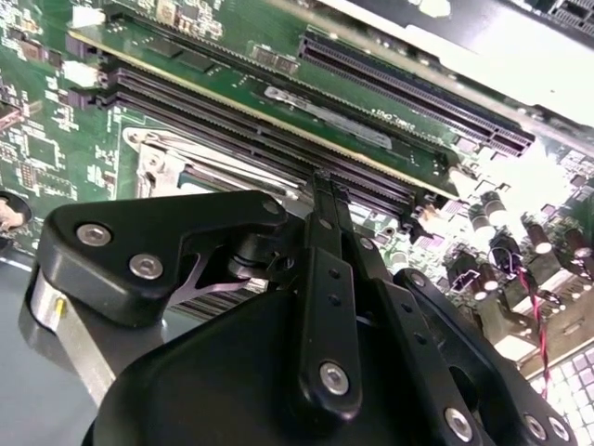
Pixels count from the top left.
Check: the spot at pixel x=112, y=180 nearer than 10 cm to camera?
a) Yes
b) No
b
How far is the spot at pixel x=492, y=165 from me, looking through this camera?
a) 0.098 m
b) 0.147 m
b
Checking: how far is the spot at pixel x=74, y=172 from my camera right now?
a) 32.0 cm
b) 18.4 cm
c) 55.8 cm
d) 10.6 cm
b
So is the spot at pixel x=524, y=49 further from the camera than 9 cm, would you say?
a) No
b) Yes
a
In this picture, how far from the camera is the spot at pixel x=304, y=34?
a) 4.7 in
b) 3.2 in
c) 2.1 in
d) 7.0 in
a
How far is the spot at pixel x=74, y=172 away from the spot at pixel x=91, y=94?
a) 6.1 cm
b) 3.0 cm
a
